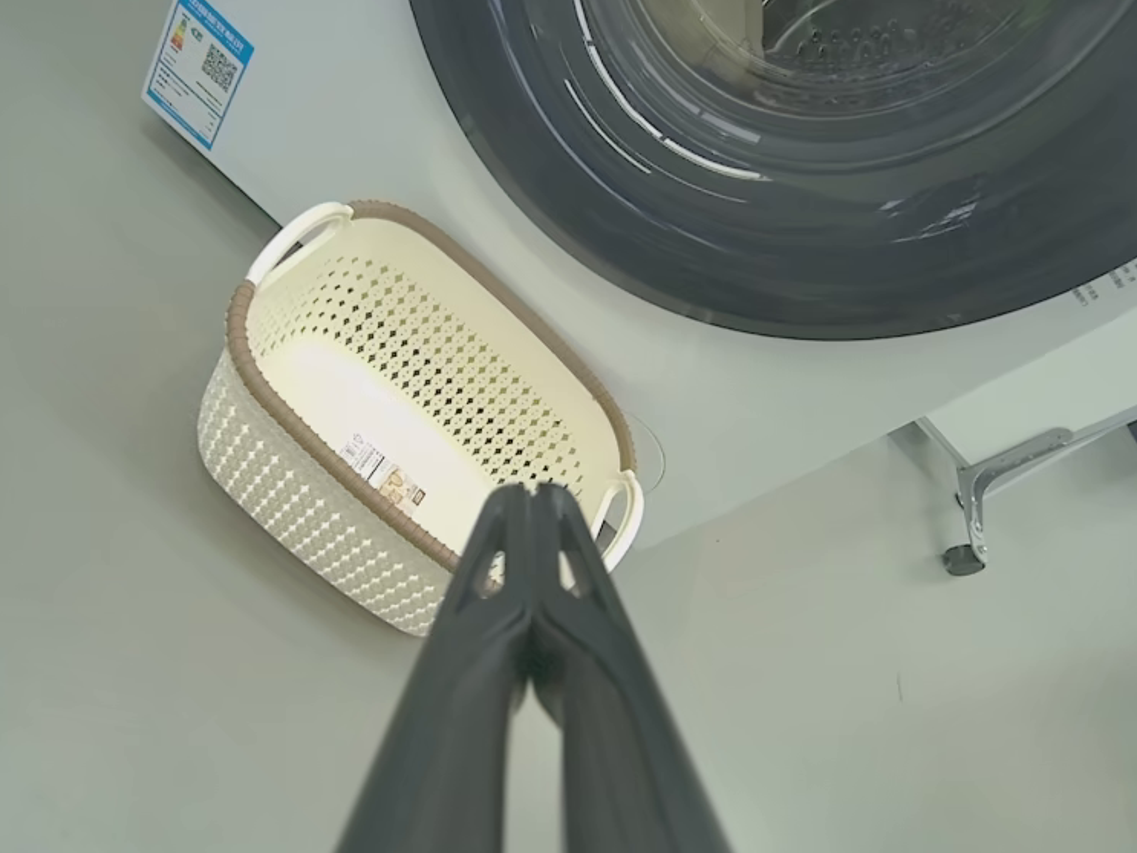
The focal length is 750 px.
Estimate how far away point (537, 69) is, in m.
0.441
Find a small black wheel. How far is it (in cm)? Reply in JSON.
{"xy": [963, 562], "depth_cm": 118.9}
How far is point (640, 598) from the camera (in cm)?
71.0
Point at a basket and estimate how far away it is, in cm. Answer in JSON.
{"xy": [404, 397], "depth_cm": 63.5}
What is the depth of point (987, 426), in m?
1.234
